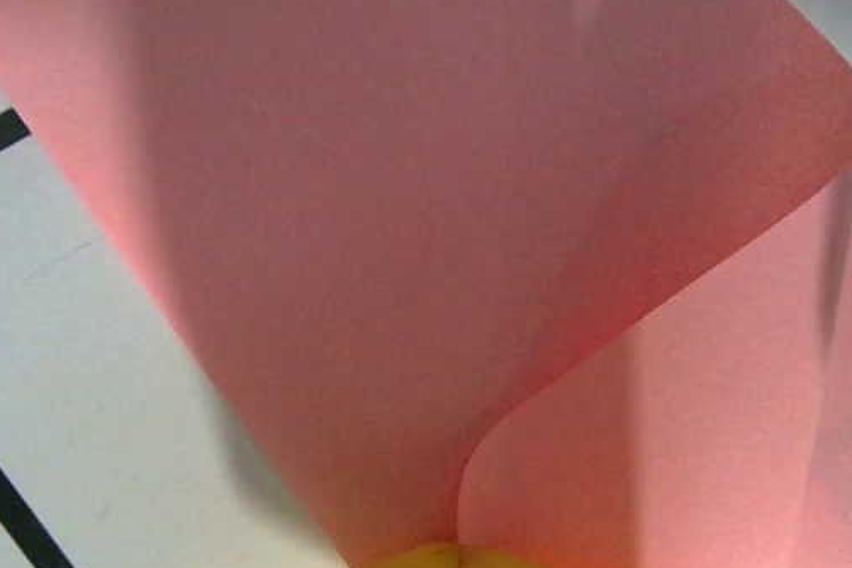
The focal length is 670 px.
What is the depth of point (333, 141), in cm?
9.0
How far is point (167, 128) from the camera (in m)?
0.09
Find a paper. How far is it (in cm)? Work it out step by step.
Position in the image: (487, 206)
Endpoints: (256, 437), (815, 33)
Apparent span = √((815 - 256)² + (437 - 33)²) = 690 px
Real span ≈ 10.1 cm
Distance from the camera = focal length · real span / apparent span = 670 · 10.1 / 690 = 9.8 cm
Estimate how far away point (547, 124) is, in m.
0.09
